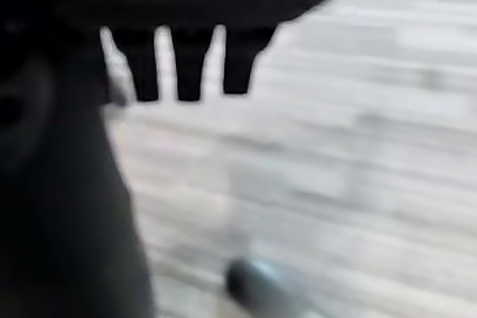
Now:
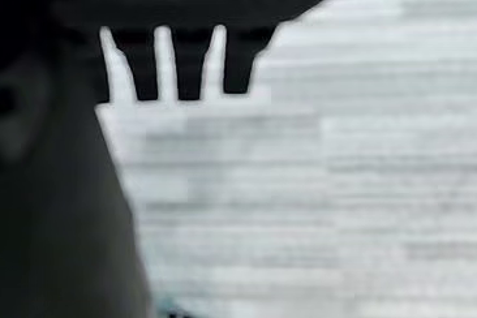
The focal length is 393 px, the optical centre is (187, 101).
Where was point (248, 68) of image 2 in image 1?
on the gripper
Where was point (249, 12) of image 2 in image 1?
on the gripper
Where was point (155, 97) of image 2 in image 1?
on the gripper
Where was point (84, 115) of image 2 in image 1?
on the gripper
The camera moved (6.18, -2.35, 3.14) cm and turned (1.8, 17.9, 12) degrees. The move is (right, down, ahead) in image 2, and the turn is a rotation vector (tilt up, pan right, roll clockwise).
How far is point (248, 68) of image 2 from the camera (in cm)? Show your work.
Same point in image 1: it moves with the camera, so can't triangulate
Estimated depth ≈ 12.1 cm
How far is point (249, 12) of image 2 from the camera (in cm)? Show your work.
Same point in image 1: it moves with the camera, so can't triangulate
Estimated depth ≈ 6.3 cm
